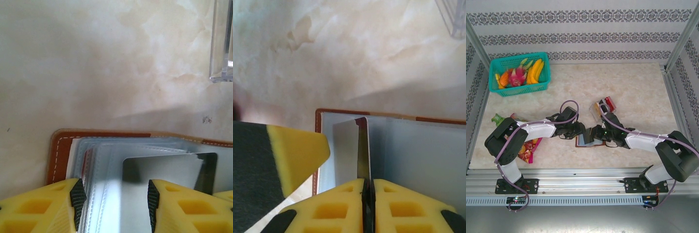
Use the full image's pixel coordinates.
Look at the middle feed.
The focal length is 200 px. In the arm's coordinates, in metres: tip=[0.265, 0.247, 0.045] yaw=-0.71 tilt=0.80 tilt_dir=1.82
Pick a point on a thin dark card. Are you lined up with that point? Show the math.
Thin dark card: pixel (363, 142)
Spot straight below the gripper: (398, 174)
Gap right in the picture ≈ -0.019 m
Gap up in the picture ≈ 0.018 m
Picture right, in the arm's axes = (cos(yaw), sin(yaw)) = (cos(-0.71), sin(-0.71)) = (0.758, -0.652)
Picture up, in the arm's axes = (-sin(yaw), cos(yaw)) = (0.652, 0.758)
Move = gap right × picture right + gap up × picture up = -0.019 × (0.758, -0.652) + 0.018 × (0.652, 0.758) = (-0.003, 0.026) m
Goal = tip + move = (0.265, 0.247) + (-0.003, 0.026) = (0.262, 0.273) m
Length of the move = √((-0.003)² + 0.026²) = 0.026 m
Lined up (within 0.02 m)? 0.026 ≥ 0.02, so no
